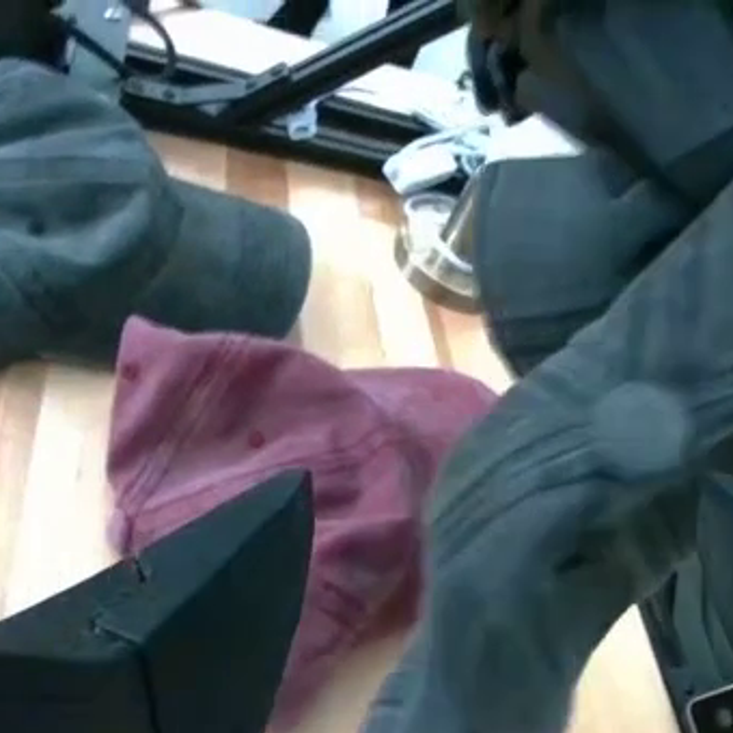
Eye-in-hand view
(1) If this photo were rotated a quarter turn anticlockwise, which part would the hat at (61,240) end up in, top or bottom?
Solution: Bottom.
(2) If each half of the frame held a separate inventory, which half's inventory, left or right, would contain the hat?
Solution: Left.
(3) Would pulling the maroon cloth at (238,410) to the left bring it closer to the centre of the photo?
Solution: No.
